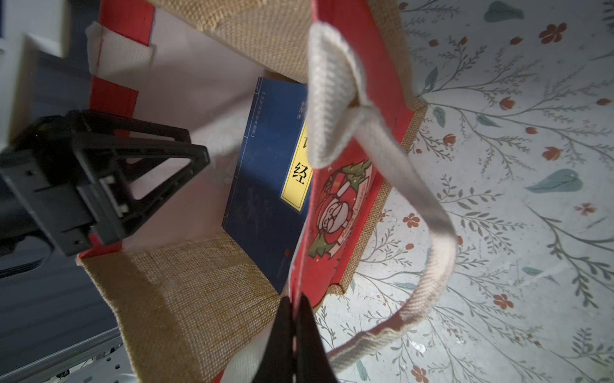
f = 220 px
What's the approach-axis offset to the yellow title label @ (296, 177) from the fingertips? Roughly is fine. Write numbers in words.
twelve centimetres
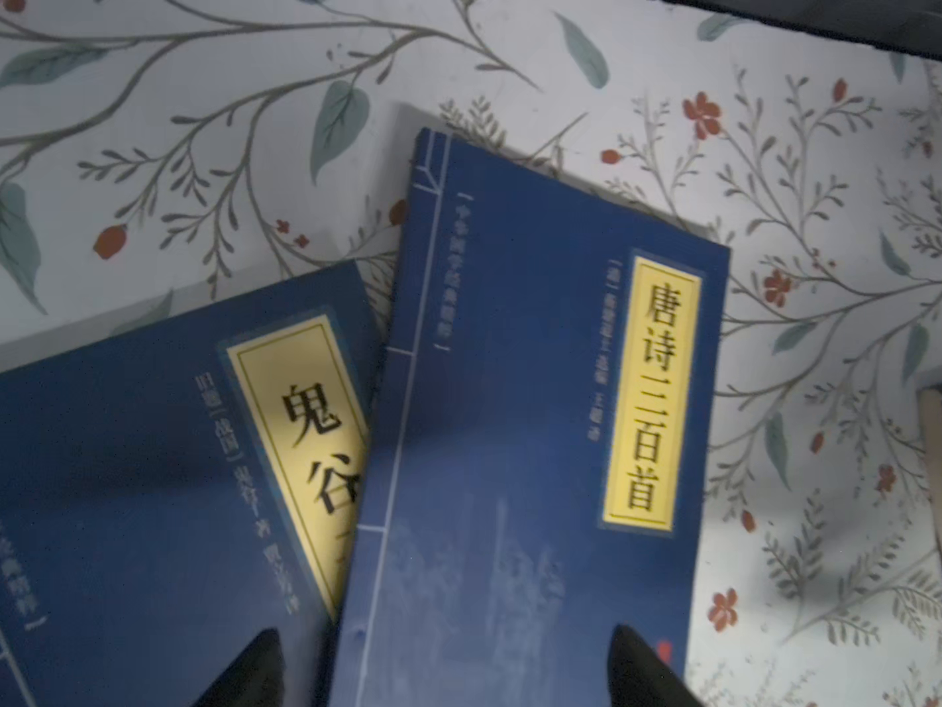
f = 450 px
What's the approach-axis offset to the thin navy paperback @ (528, 448) from the fingertips? Roughly is fine. Write numbers in words.
six centimetres
